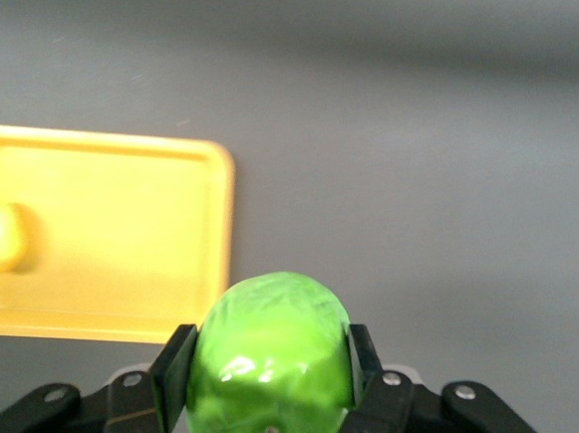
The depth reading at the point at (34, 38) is 0.473m.
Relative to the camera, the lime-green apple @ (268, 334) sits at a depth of 0.139m.
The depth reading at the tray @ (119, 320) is 0.515m.
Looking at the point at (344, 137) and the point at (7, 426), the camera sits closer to the point at (7, 426).
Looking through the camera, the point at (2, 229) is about 0.450m away.
